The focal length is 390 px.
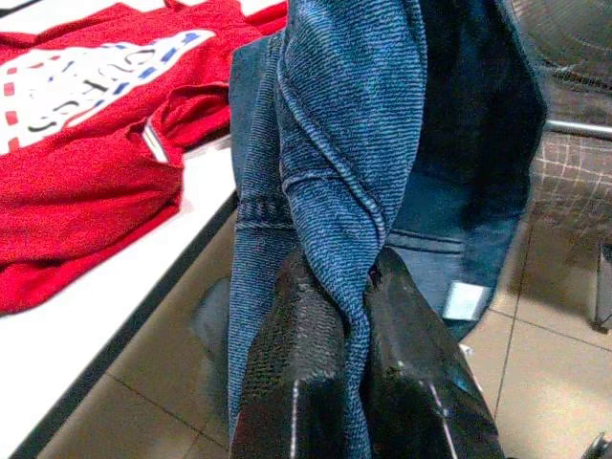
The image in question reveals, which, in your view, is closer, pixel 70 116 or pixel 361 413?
pixel 361 413

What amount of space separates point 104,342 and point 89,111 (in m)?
0.227

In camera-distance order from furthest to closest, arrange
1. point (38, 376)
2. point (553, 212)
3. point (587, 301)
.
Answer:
1. point (587, 301)
2. point (553, 212)
3. point (38, 376)

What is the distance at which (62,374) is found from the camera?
0.214 meters

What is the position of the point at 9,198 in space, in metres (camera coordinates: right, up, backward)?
(-0.204, 0.025, -0.263)

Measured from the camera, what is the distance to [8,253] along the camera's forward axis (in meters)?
0.254

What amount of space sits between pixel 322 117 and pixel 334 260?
3.1cm

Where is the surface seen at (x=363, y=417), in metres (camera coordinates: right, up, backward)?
(0.009, -0.030, -0.064)

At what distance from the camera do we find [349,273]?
0.070 meters

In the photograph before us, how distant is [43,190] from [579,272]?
1.230 m

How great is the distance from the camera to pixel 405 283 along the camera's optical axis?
7.5cm

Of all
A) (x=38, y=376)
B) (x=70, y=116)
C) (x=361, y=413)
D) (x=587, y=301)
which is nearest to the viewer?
(x=361, y=413)

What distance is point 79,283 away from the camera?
0.257 metres

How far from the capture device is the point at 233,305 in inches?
4.50

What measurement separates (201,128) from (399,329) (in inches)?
12.68

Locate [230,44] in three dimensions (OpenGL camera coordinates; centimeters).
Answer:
(-8.2, 20.1, -40.7)

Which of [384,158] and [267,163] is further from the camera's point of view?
[267,163]

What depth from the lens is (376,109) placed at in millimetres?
78

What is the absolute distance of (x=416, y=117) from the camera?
0.080 m

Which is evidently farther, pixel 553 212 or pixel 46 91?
pixel 553 212

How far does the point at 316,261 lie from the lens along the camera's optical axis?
70 mm

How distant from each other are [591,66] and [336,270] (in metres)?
0.999

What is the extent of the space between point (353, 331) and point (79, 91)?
0.420 m
